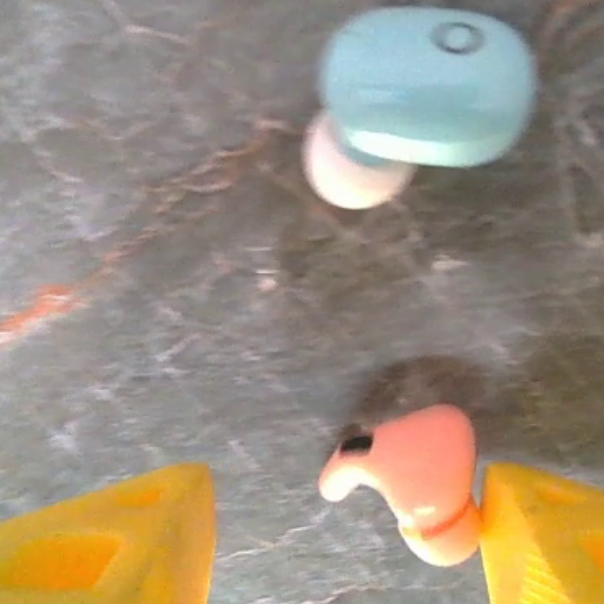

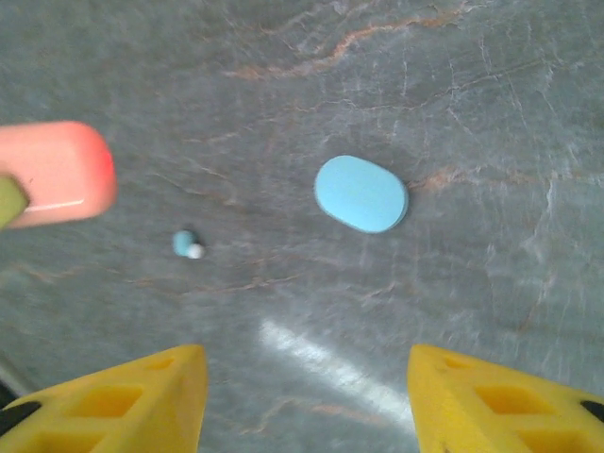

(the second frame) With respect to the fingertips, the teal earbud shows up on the left side of the frame.
